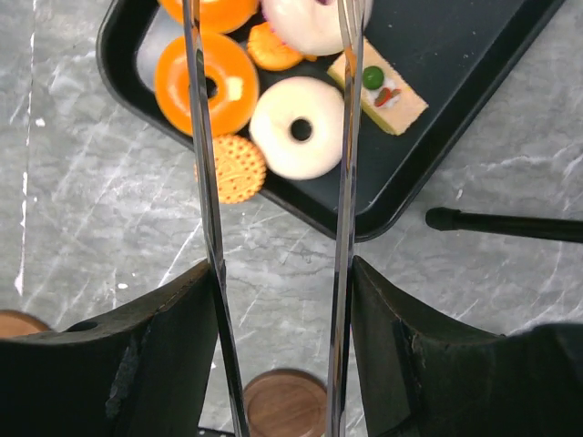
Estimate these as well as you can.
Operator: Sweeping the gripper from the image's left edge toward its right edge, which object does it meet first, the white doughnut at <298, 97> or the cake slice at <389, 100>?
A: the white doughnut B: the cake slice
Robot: A
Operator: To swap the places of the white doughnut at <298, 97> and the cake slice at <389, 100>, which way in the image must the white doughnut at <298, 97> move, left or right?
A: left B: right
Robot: B
